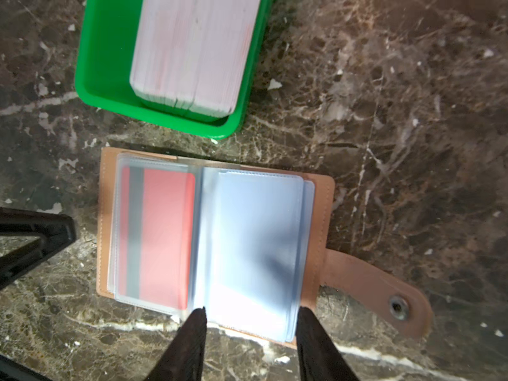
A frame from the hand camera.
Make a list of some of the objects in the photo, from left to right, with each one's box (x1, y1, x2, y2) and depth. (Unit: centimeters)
tan leather card holder: [97, 147, 433, 338]; 11.0 cm
red card: [117, 167, 195, 310]; 13.2 cm
white card stack: [130, 0, 260, 118]; 9.6 cm

